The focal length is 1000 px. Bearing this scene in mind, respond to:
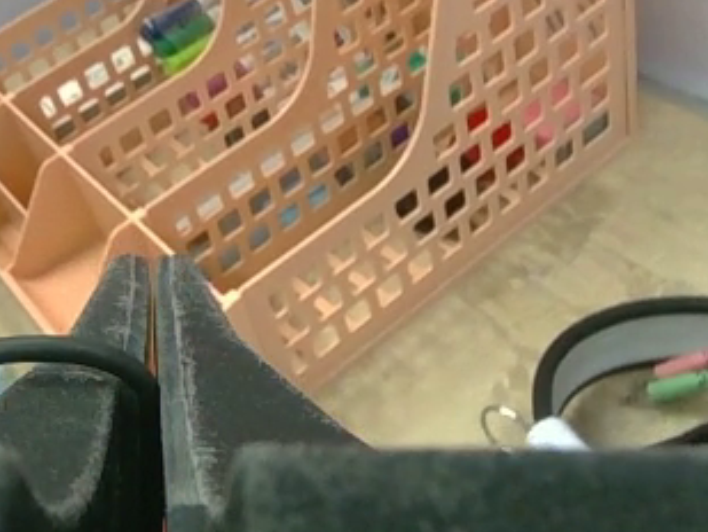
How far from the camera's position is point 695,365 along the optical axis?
0.456 meters

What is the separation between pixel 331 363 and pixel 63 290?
0.521ft

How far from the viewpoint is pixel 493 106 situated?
0.483 m

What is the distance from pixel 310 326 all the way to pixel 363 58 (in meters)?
0.150

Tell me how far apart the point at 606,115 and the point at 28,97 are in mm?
329

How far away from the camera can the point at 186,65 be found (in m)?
0.611

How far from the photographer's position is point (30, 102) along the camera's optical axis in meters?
0.582

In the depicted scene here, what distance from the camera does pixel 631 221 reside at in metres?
0.540

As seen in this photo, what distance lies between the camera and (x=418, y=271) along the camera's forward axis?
1.681ft

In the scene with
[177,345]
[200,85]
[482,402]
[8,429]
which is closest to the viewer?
[8,429]

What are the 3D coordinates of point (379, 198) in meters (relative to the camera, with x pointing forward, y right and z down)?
(0.459, 0.010, -0.031)

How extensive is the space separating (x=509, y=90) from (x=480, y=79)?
0.034m

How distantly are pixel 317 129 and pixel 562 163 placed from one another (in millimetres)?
129

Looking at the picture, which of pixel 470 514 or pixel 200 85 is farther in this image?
pixel 200 85

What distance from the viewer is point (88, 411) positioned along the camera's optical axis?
0.085 meters

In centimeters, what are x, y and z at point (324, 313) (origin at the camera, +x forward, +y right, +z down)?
(48.0, -1.6, 2.2)

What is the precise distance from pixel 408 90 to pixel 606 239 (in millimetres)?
128

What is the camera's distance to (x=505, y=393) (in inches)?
18.99

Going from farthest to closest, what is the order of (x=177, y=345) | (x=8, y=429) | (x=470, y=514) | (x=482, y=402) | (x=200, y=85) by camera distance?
(x=200, y=85) > (x=482, y=402) > (x=177, y=345) > (x=8, y=429) > (x=470, y=514)

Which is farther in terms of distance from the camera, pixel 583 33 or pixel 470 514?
pixel 583 33

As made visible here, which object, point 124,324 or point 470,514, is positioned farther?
point 124,324

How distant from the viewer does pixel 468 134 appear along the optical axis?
1.574 ft

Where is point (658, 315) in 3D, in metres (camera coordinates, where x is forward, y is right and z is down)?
(0.458, 0.126, 0.019)
